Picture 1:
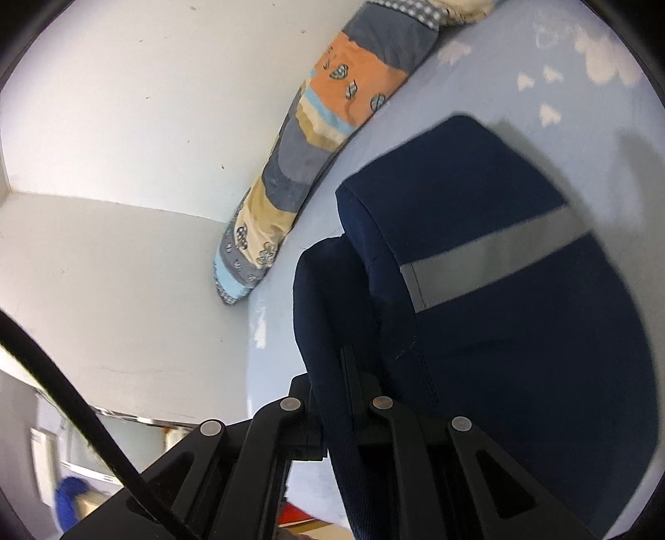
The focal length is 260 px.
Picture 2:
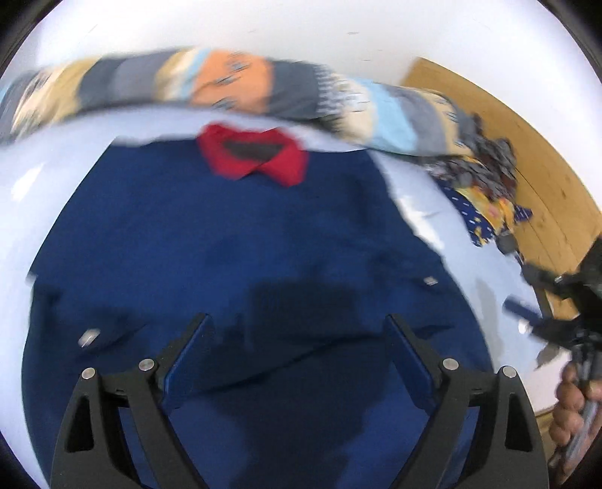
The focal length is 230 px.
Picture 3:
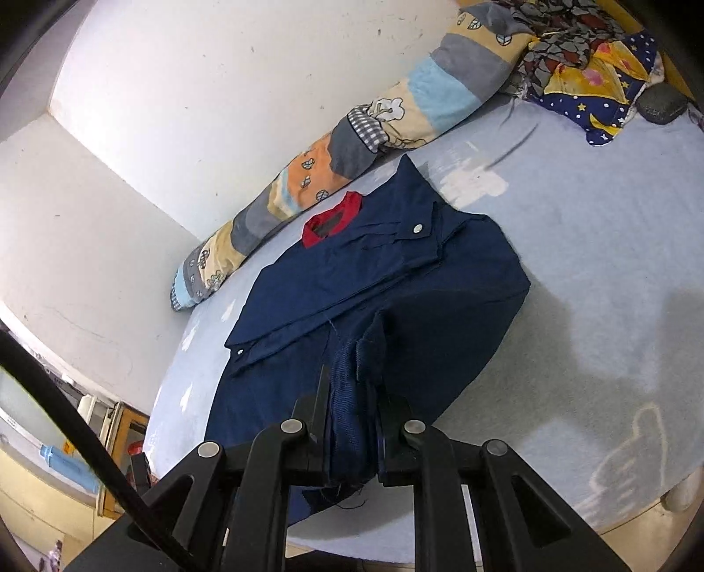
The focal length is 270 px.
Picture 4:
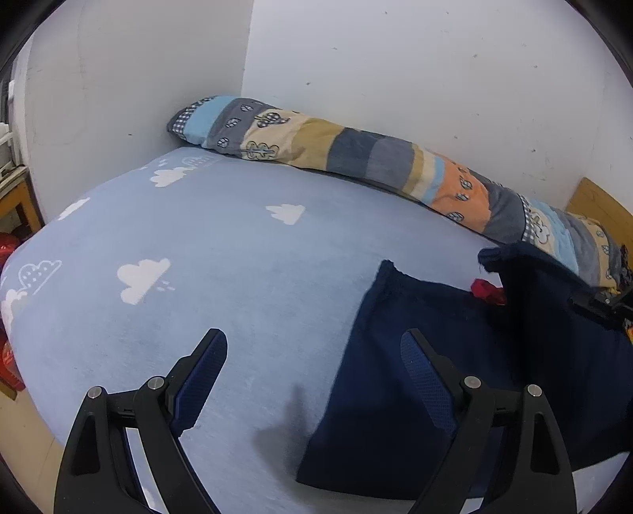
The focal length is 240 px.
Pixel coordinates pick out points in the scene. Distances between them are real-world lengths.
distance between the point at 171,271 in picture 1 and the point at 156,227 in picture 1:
31 centimetres.
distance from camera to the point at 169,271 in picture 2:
19 centimetres.
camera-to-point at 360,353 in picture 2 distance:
22 centimetres.
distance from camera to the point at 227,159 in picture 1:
110 centimetres.
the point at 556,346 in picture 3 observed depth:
19 centimetres.
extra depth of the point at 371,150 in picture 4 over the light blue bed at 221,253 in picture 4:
24 centimetres.
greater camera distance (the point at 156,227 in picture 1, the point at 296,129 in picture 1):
The point at 156,227 in picture 1.
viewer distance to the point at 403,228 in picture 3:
39 centimetres.
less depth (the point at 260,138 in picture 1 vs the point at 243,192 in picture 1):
The point at 260,138 in picture 1.
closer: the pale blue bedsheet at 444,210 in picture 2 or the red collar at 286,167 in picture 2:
The red collar.
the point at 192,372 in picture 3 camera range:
78 centimetres.
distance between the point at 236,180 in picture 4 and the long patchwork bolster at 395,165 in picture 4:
43 centimetres.
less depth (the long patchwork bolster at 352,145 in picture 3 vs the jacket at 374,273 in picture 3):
The jacket.
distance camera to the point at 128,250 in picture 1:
105 centimetres.
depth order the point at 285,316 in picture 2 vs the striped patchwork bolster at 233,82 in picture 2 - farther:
The striped patchwork bolster at 233,82 in picture 2.
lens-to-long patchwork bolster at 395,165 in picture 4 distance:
60 centimetres.
